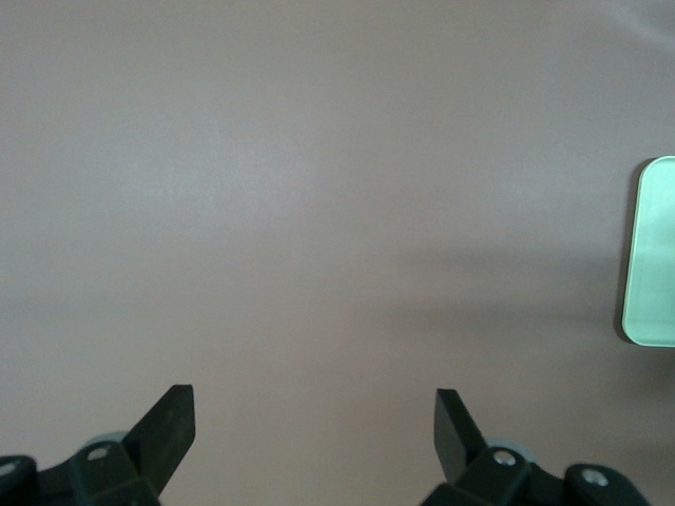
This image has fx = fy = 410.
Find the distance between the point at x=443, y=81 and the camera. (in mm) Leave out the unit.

560

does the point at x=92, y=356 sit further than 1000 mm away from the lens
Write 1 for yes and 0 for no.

0

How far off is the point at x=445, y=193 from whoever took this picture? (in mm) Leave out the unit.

575

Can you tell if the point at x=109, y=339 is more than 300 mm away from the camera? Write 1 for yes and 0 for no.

1

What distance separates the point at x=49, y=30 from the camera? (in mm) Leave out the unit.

566

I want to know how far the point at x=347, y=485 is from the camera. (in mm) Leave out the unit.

620

